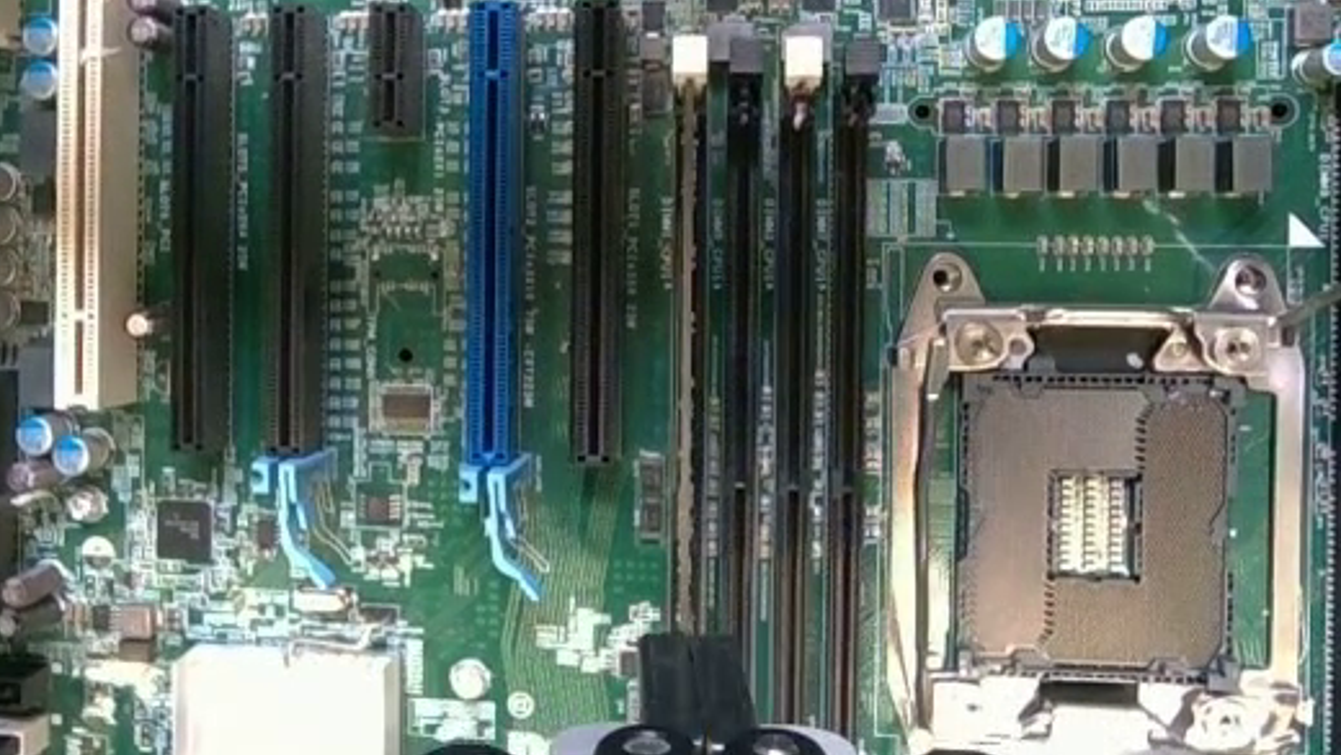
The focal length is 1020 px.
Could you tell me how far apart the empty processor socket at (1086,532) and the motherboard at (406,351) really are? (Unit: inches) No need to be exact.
5 in.
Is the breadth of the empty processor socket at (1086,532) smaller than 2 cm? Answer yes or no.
No.
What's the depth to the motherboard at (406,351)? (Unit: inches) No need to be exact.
8 in.
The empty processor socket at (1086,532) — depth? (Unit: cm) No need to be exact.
19 cm.
